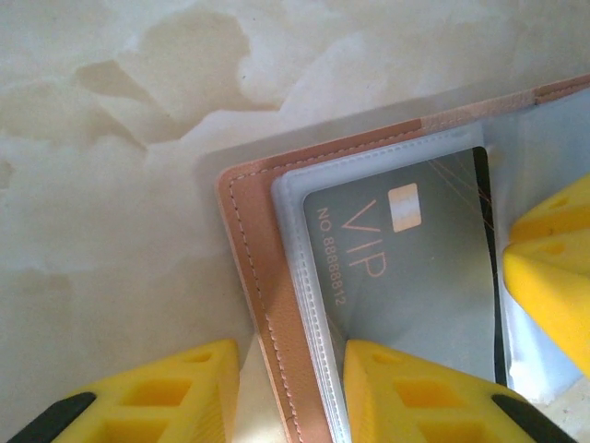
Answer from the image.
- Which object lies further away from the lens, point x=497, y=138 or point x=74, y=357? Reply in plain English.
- Of point x=497, y=138 and point x=74, y=357, the more distant from the viewpoint is point x=497, y=138.
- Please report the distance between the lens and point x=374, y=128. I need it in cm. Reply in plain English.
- Point x=374, y=128 has a depth from the camera of 10.4 cm.
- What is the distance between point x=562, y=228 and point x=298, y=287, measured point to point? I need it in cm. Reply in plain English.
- Point x=562, y=228 and point x=298, y=287 are 7.5 cm apart.
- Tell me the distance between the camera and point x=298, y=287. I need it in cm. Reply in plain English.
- Point x=298, y=287 lies at roughly 8.8 cm from the camera.
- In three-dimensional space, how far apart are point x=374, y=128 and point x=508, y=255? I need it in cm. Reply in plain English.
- Between point x=374, y=128 and point x=508, y=255, the distance is 5.0 cm.
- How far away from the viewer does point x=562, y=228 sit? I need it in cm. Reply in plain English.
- Judging by eye, point x=562, y=228 is 9.8 cm from the camera.
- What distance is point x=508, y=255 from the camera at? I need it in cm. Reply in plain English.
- In camera coordinates, point x=508, y=255 has a depth of 9.7 cm.
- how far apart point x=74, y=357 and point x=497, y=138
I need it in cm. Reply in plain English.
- Measured point to point, point x=74, y=357 and point x=497, y=138 are 12.4 cm apart.
